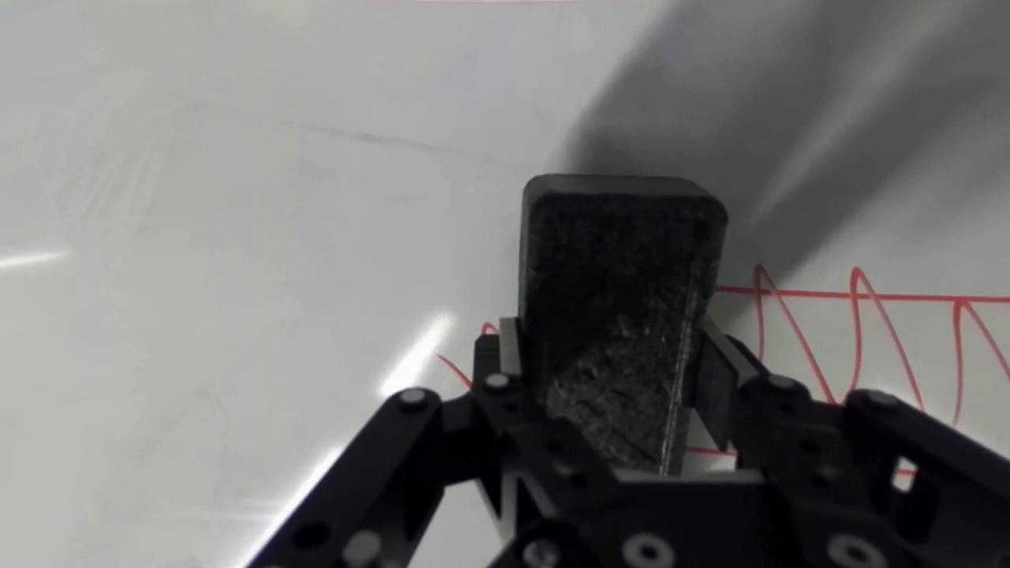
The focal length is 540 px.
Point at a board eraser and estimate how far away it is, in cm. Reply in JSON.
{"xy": [622, 231], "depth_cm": 13.8}
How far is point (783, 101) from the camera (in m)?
0.166
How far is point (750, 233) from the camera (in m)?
0.174
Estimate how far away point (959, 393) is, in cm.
17.8
